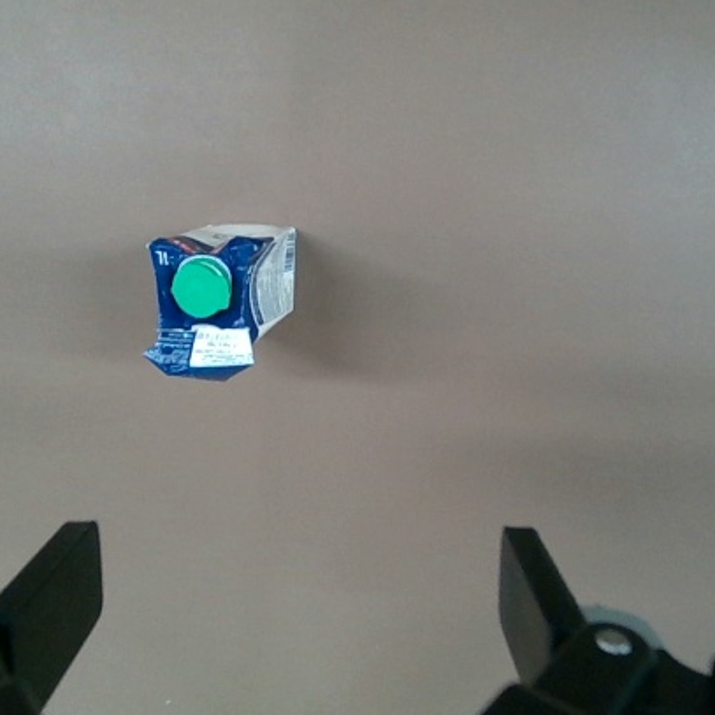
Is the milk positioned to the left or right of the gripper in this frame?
Left
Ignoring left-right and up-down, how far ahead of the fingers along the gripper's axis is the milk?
209 mm
